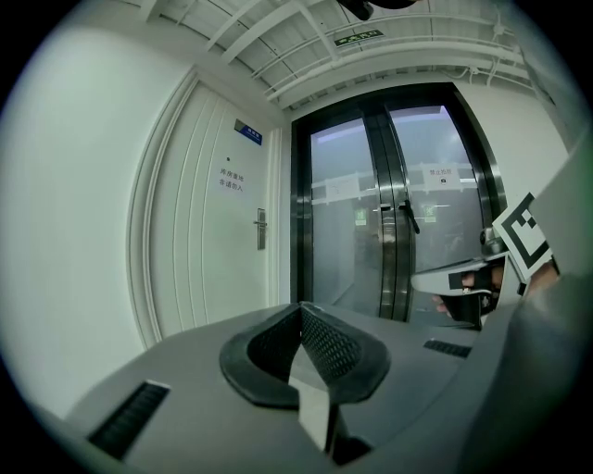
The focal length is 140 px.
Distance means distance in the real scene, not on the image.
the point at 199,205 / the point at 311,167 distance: 1172 millimetres
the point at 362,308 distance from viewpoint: 1071 millimetres
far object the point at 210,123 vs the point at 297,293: the point at 297,293
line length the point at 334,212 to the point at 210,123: 1225 millimetres
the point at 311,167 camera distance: 1428 millimetres
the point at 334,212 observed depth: 1277 millimetres
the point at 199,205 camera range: 718 millimetres
